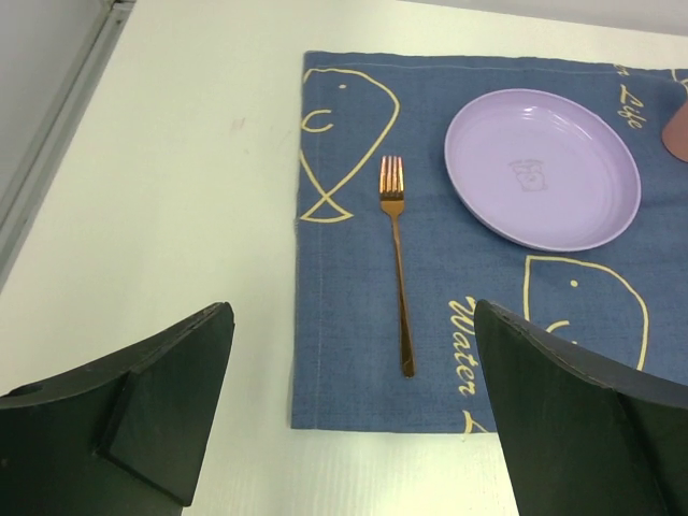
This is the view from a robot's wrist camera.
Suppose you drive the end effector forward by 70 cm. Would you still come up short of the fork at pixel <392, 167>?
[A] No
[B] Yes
[A] No
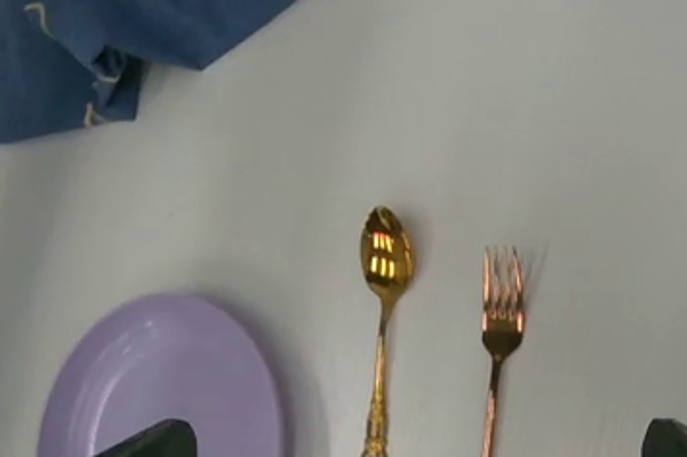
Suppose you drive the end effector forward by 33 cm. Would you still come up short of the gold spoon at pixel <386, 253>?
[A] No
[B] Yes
[A] No
